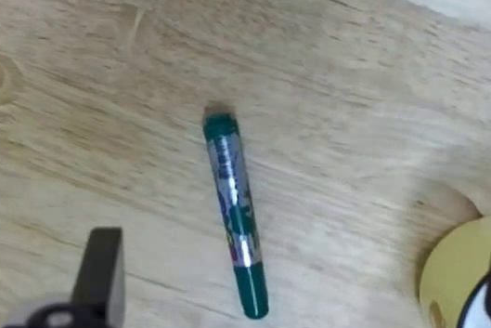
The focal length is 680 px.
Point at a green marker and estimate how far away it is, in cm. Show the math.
Pixel: (222, 134)
Edges: (217, 112), (261, 317)
Span in the image = √((261 - 217)² + (317 - 112)²) = 210 px
Physical span ≈ 12.0 cm
Distance from the camera = focal length × physical span / span in the image = 680 × 12.0 / 210 = 38.9 cm
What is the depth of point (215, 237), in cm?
40.0
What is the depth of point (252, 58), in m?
0.385
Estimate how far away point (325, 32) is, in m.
0.380
